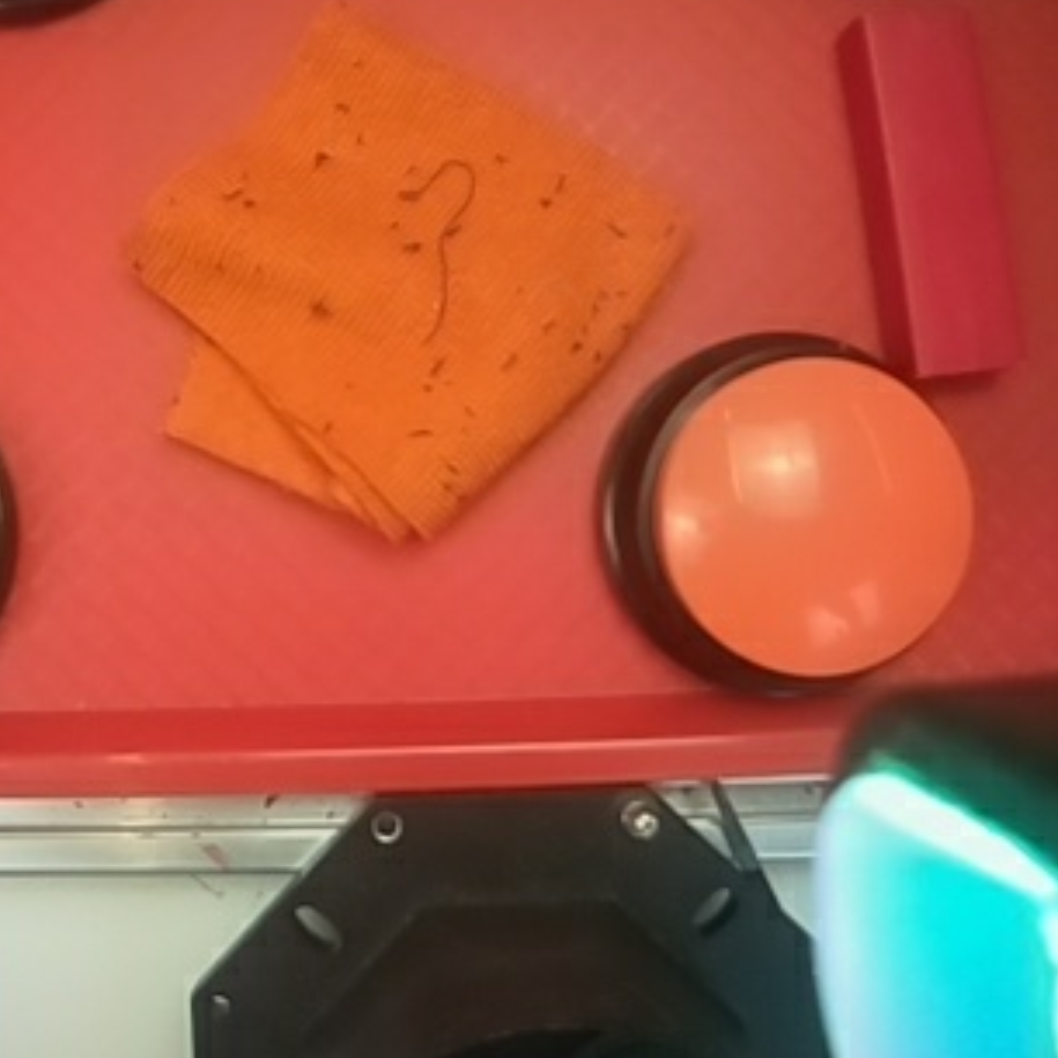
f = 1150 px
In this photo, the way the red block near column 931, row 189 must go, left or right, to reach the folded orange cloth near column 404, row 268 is left.
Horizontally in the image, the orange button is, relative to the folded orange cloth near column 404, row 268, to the right.
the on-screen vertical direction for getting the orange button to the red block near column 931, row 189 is up
